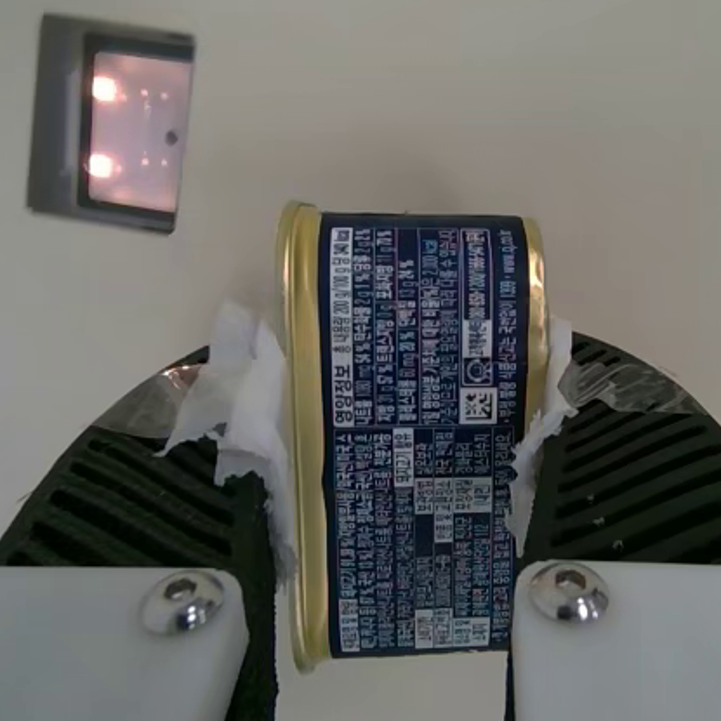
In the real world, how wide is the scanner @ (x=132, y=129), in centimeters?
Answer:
5.2 centimeters.
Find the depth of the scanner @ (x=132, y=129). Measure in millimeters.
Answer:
217 millimeters.
